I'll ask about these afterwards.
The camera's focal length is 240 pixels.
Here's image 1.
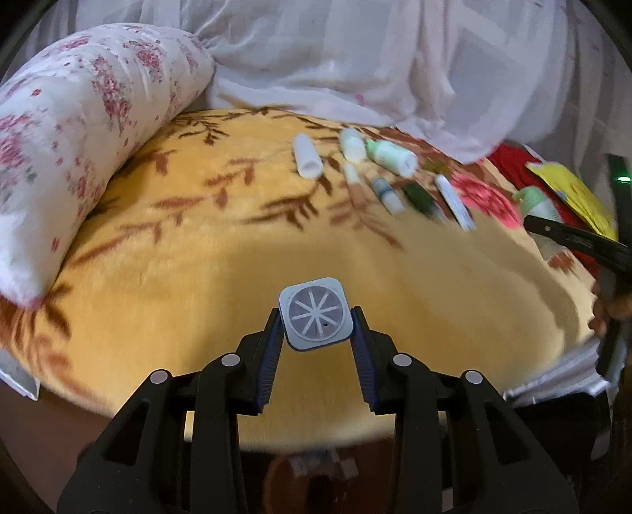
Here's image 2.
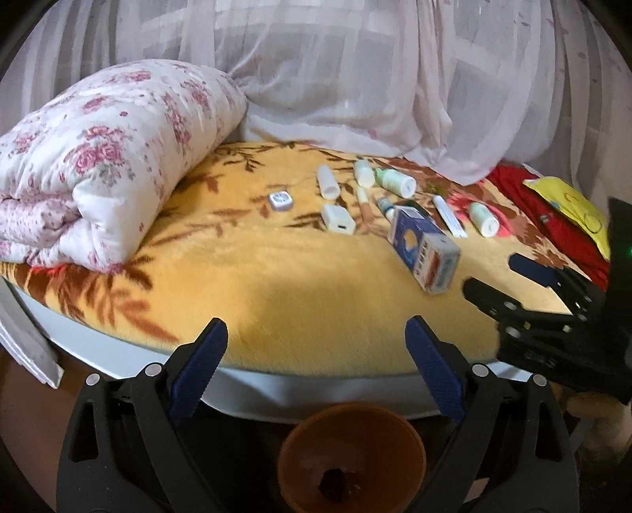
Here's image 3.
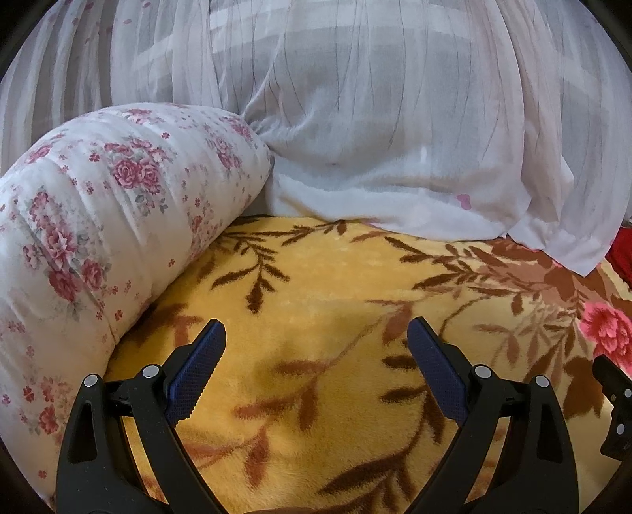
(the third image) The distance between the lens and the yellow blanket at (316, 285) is 30.6 cm.
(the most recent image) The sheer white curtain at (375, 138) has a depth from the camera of 38.6 cm.
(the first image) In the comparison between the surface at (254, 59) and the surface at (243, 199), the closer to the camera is the surface at (243, 199).
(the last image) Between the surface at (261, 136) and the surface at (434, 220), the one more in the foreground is the surface at (434, 220).
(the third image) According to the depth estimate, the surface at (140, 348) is 20.2 cm from the camera.
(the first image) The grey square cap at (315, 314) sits 10.9 cm from the camera.
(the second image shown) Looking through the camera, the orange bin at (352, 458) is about 42.7 cm away.
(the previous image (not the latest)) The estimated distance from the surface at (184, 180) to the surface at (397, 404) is 62.4 cm.
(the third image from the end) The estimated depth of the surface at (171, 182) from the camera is 26.3 cm.
